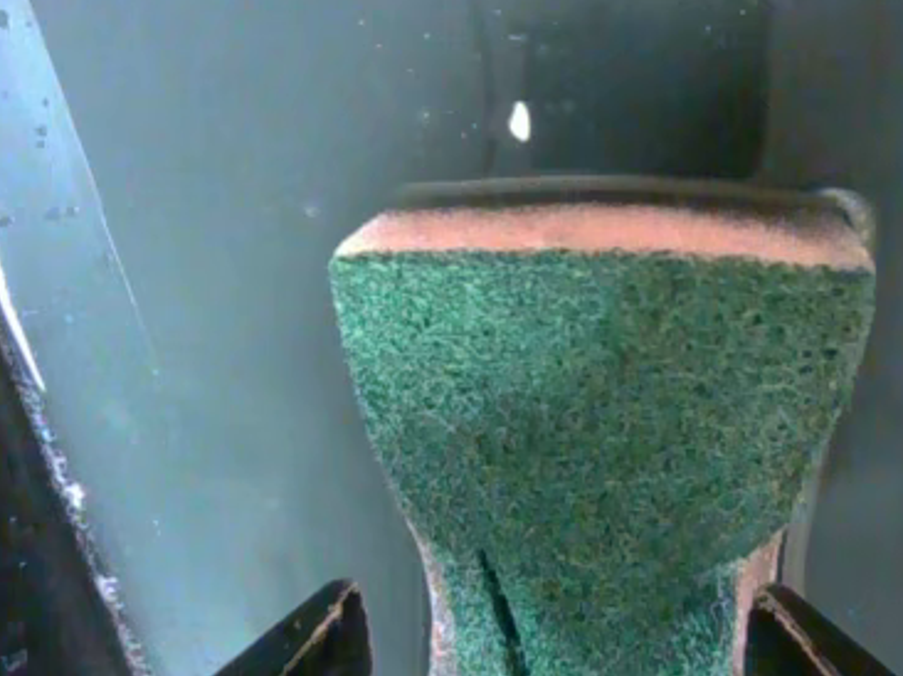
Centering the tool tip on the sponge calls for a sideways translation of 5 millimeters right.
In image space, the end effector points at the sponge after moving up.
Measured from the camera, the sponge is 76 millimeters away.
